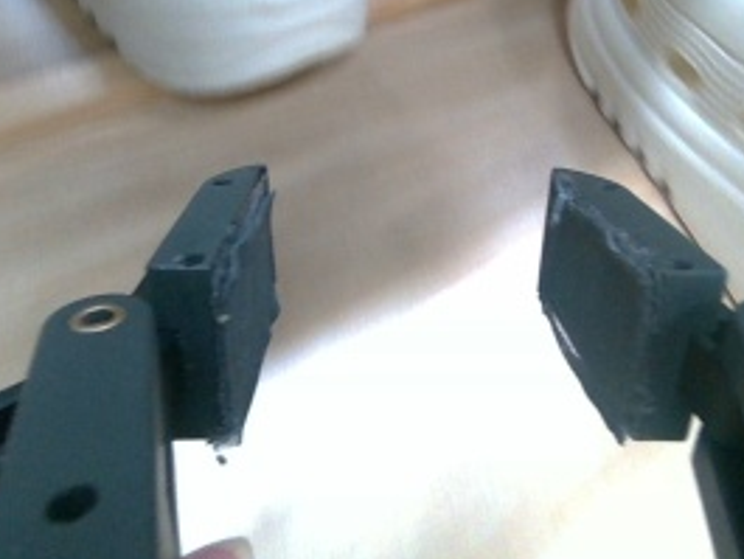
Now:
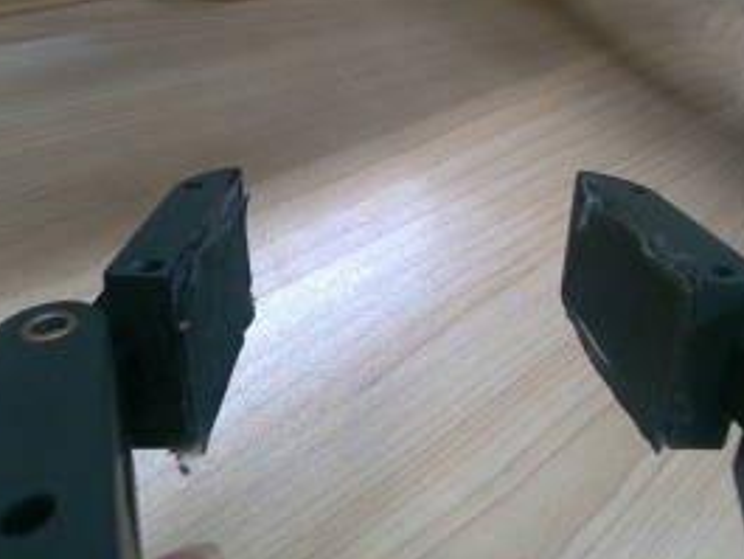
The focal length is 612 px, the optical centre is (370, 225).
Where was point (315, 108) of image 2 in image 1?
[350, 234]
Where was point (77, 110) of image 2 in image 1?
[64, 278]
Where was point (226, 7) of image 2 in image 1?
[244, 111]
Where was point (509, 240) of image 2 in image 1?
hidden
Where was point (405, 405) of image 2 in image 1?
out of view
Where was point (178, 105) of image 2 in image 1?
hidden
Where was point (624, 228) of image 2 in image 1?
on the gripper
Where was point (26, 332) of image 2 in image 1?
on the gripper
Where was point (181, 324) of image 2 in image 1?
on the gripper
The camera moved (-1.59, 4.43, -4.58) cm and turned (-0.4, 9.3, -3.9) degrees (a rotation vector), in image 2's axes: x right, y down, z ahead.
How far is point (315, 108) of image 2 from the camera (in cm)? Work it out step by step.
Match in image 1: (350, 234)
Lens distortion: small
Corrected for the turn = (350, 234) rotated by (0.4, -9.3, 3.9) degrees = (249, 225)
Shift in y = 225 − 108 = 117 px
Pixels from centre = 225 − 225 = 0 px
Depth = (focal length × move down − pixels from centre × move ahead) / shift = (612 × 4.43 − 0 × (-4.58)) / 117 = (2711.16 − 0) / 117 = 2711.16 / 117 = 23.2 cm
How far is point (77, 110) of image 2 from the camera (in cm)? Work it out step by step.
Match in image 1: (64, 278)
Lens distortion: small
Corrected for the turn = (64, 278) rotated by (0.4, -9.3, 3.9) degrees = (-75, 252)
Shift in x = -75 − 77 = -152 px
Pixels from centre = -75 − 370 = -445 px
Depth = (focal length × move right − pixels from centre × move ahead) / shift = (612 × (-1.59) − (-445) × (-4.58)) / (-152) = (-973.08 − 2038.1) / (-152) = -3011.18 / (-152) = 19.8 cm
